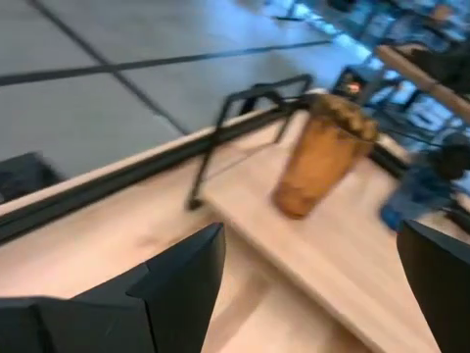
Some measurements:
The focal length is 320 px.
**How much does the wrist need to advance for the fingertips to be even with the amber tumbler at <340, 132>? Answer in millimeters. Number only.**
244

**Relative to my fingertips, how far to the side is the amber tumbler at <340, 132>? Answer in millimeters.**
53 to the right

